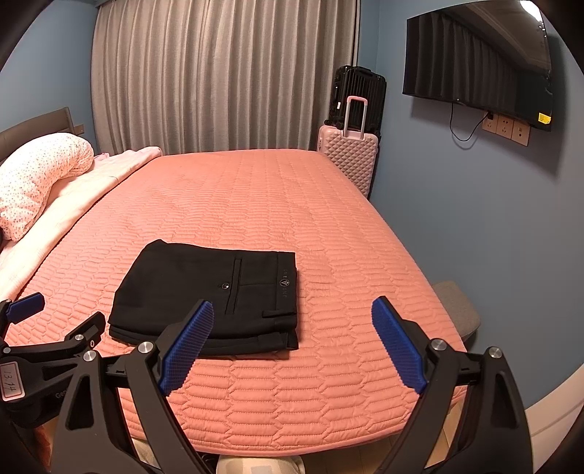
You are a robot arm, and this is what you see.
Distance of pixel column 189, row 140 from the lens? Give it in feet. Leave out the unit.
5.5
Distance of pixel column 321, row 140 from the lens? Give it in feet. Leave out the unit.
5.1
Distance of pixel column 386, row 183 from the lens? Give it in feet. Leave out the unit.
5.0
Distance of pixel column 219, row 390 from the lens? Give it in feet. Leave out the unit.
0.8
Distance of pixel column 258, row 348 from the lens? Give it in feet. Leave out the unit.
0.9
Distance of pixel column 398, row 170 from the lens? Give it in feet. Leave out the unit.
4.5
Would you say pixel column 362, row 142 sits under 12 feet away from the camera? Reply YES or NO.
YES
